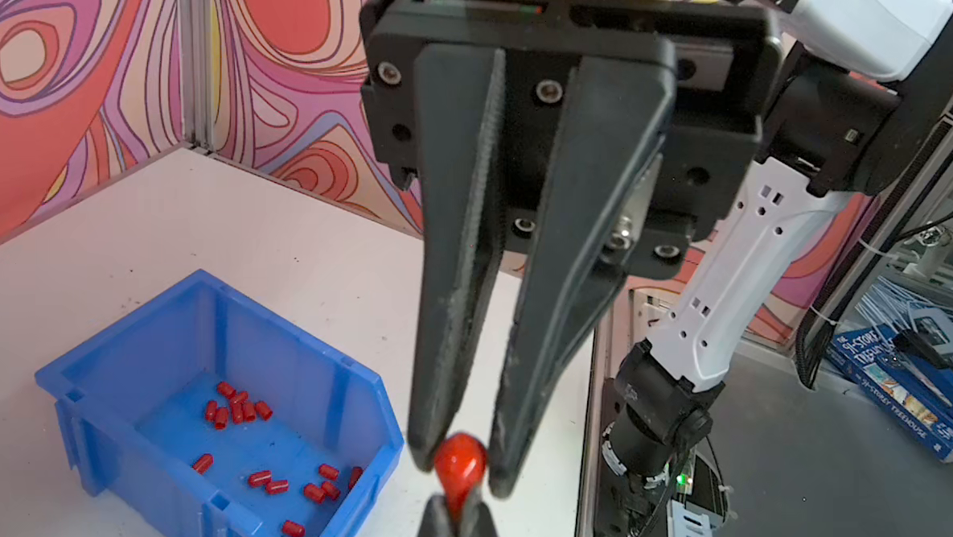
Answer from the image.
Q: What is the longest measurement of the smooth blue plastic bin, in inches? Return JSON.
A: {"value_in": 10.1}
Q: The smooth blue plastic bin is how far from the camera, in inches? Return JSON.
A: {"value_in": 18.7}
